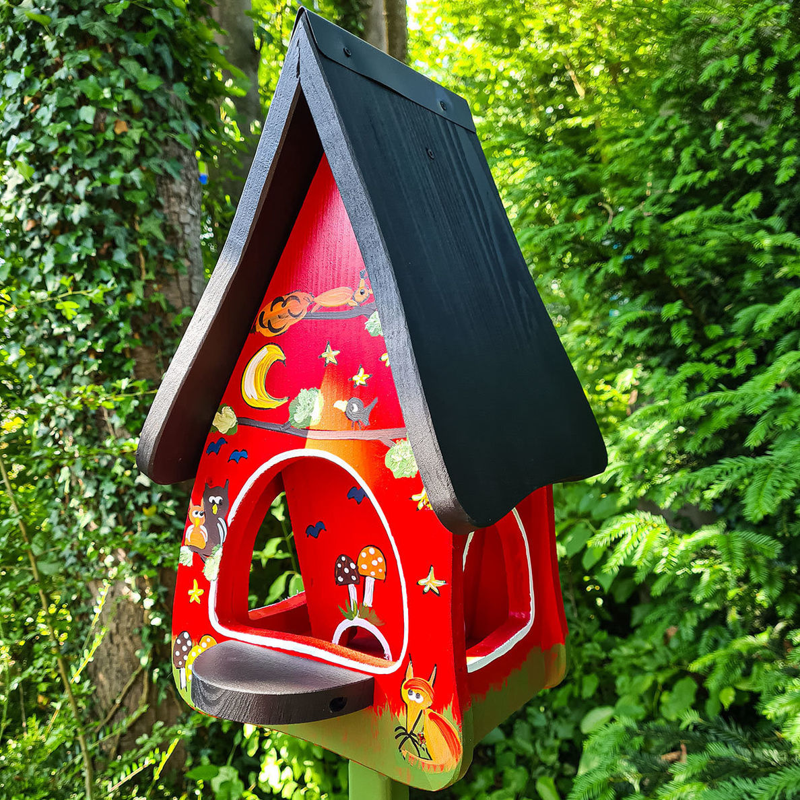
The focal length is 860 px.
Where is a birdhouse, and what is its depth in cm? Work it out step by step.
Position in the image: (374, 430)
Edges: (357, 38), (385, 772)
Size in the image = √((385 − 357)² + (772 − 38)²) = 735 px
Physical size ≈ 42.8 cm
Distance from the camera = focal length × physical size / size in the image = 860 × 42.8 / 735 = 50.1 cm
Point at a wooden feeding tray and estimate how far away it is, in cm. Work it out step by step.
Position in the image: (273, 685)
Edges: (194, 677), (371, 695)
Size in the image = √((371 − 194)² + (695 − 677)²) = 178 px
Physical size ≈ 9.6 cm
Distance from the camera = focal length × physical size / size in the image = 860 × 9.6 / 178 = 46.4 cm
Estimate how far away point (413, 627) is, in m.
0.468
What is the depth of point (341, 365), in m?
0.489
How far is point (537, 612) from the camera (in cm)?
56.9
